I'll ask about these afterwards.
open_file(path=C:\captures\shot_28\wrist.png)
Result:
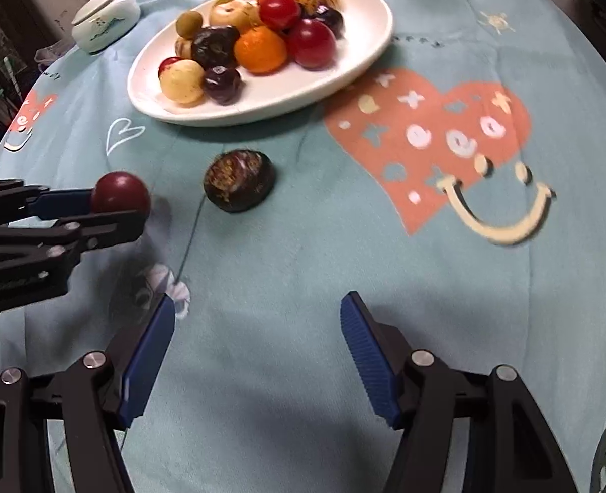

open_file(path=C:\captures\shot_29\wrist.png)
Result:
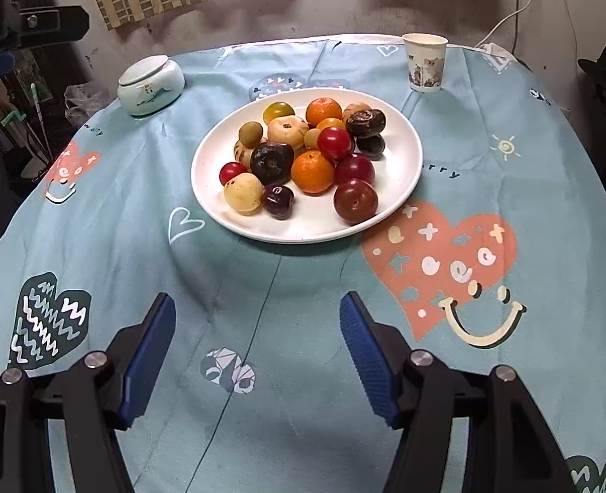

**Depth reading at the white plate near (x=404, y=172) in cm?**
30.0 centimeters

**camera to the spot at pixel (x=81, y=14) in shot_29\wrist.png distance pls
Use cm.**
9.1 centimeters

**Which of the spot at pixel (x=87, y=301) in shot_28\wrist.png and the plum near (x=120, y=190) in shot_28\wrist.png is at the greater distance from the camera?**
the spot at pixel (x=87, y=301) in shot_28\wrist.png

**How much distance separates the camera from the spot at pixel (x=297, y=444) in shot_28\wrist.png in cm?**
12.7 centimeters

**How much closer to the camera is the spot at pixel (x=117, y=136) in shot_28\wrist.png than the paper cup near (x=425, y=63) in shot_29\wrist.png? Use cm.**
12.6 centimeters

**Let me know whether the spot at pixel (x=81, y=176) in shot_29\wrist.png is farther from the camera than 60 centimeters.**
no

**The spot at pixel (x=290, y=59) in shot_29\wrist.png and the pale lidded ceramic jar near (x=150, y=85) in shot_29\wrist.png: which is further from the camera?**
the spot at pixel (x=290, y=59) in shot_29\wrist.png

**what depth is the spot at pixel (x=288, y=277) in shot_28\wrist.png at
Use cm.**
16.4 centimeters

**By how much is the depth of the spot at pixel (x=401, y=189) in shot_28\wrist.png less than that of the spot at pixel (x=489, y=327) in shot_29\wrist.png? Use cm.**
4.5 centimeters

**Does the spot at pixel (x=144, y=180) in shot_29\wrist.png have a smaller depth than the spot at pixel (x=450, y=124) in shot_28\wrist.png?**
no

